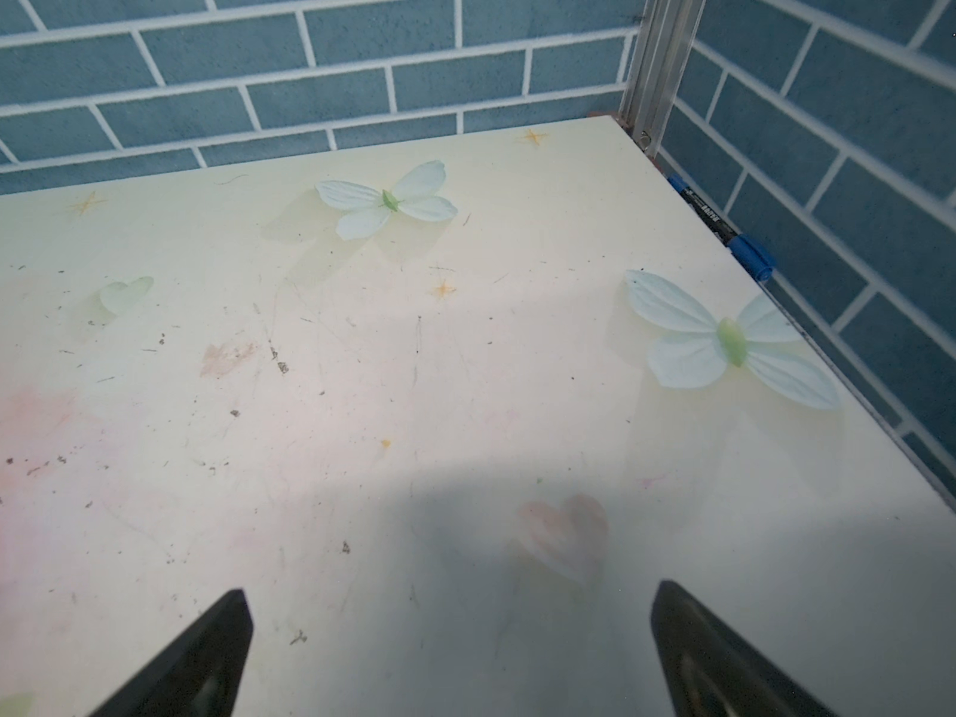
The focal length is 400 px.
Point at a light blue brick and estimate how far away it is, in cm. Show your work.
Pixel: (58, 132)
Edges: (2, 140), (100, 127)
Apparent size = √((100 - 2)² + (140 - 127)²) = 99 px
True size ≈ 8.9 cm
Depth = focal length × true size / apparent size = 400 × 8.9 / 99 = 36.0 cm
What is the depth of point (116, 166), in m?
0.37
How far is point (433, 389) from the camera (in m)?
0.21
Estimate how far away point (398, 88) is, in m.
0.34
